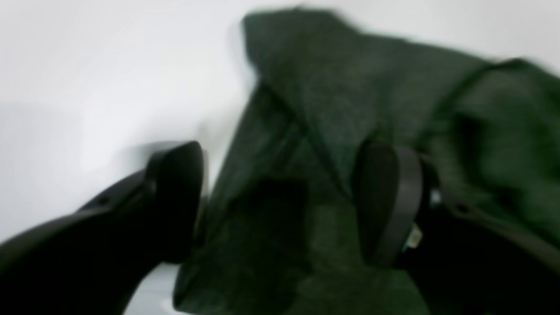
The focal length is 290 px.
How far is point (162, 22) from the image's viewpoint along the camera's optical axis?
0.115m

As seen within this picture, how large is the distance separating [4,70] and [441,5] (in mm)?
187

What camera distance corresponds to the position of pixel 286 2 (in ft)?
0.407

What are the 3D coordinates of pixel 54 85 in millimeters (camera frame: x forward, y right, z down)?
(109, -83, -26)

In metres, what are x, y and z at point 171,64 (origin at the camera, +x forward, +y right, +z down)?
(0.119, -0.043, -0.037)

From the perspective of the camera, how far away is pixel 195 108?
124 mm

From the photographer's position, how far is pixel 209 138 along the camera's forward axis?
0.122m

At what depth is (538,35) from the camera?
16.6 centimetres

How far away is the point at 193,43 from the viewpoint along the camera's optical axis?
0.119 meters

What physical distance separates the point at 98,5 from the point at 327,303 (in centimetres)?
14.9

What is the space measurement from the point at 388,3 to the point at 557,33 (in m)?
0.117

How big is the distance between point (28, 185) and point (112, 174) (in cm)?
3.0

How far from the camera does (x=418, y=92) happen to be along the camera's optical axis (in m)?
0.125

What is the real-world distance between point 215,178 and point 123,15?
0.227ft

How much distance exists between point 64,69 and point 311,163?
9.9cm

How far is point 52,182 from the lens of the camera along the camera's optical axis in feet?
0.377

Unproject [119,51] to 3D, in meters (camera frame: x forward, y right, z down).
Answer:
(0.113, -0.061, -0.040)

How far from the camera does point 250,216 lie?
0.384 ft
